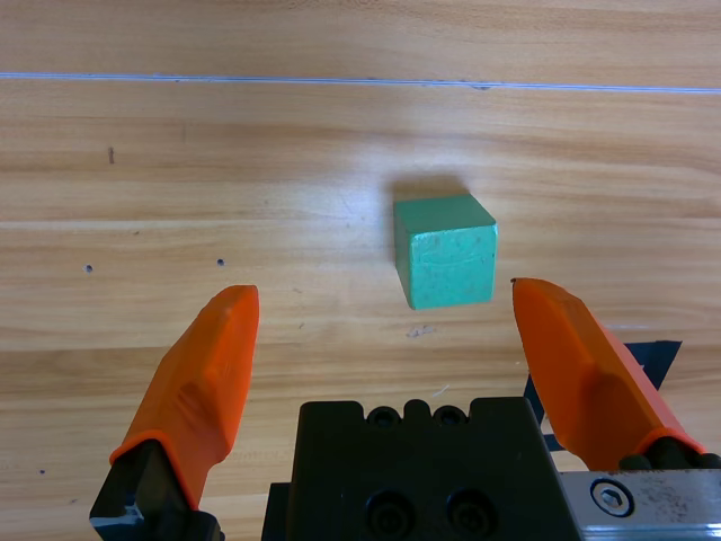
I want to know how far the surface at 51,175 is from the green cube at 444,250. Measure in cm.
19 cm
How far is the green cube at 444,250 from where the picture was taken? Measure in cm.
20 cm
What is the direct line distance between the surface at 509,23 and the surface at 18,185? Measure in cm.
24 cm
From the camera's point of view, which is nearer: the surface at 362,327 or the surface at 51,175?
The surface at 51,175
